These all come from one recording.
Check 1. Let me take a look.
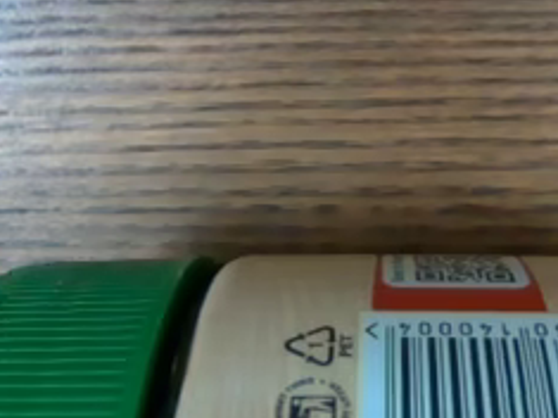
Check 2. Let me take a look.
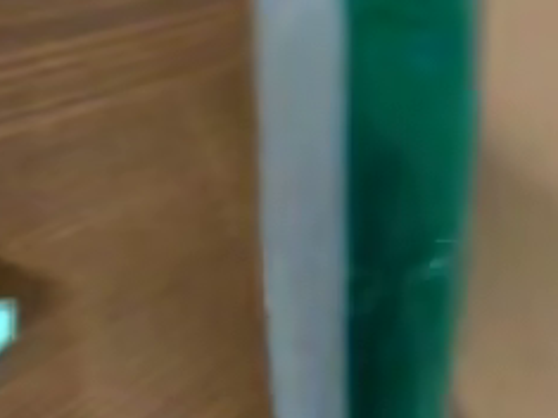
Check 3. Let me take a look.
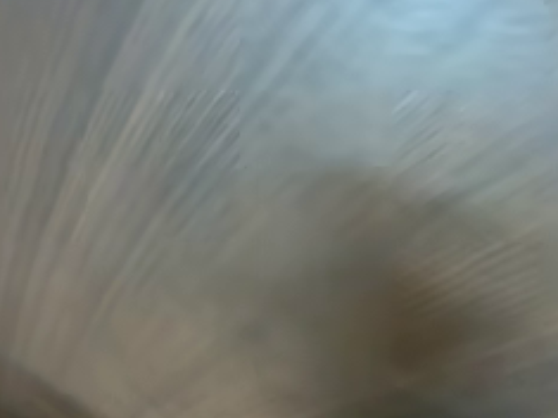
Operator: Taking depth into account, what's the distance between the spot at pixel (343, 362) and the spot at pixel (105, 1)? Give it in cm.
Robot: 14.5 cm
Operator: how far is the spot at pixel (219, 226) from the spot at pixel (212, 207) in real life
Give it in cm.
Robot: 0.8 cm
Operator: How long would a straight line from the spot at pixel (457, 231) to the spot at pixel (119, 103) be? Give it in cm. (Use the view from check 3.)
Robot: 12.9 cm
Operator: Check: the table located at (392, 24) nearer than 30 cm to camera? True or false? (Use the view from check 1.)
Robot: True
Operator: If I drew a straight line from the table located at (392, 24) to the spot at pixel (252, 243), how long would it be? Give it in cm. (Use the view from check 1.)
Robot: 3.9 cm
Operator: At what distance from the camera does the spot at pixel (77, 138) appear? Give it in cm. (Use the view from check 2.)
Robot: 22.2 cm
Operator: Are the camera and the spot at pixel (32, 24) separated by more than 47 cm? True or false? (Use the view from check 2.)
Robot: False
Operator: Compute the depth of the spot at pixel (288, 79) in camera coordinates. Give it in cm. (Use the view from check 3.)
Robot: 20.9 cm
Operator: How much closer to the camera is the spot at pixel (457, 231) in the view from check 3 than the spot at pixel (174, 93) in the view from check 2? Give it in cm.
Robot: 4.2 cm
